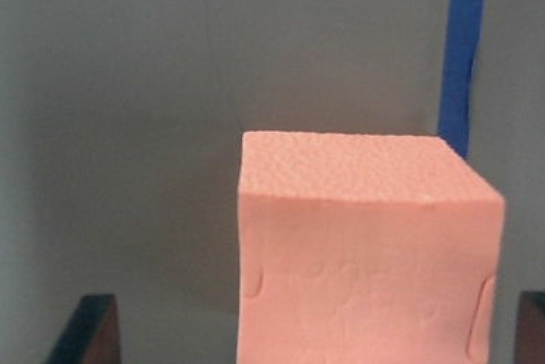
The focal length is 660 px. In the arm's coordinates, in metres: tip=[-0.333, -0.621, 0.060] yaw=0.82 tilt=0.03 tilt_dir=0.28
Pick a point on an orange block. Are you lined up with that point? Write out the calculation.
Orange block: pixel (371, 232)
Where the gripper would land: (315, 310)
Error right in the picture ≈ 0.011 m
Error up in the picture ≈ 0.023 m
Picture right, in the arm's axes = (cos(yaw), sin(yaw)) = (cos(0.82), sin(0.82)) = (0.682, 0.731)
Picture up, in the arm's axes = (-sin(yaw), cos(yaw)) = (-0.731, 0.682)
Move = error right · picture right + error up · picture up = 0.011 · (0.682, 0.731) + 0.023 · (-0.731, 0.682) = (-0.009, 0.024) m
New position = tip + move = (-0.333, -0.621) + (-0.009, 0.024) = (-0.342, -0.597) m
Distance to move = √((-0.009)² + 0.024²) = 0.026 m
Lined up (within 0.02 m)? 0.026 ≥ 0.02, so no
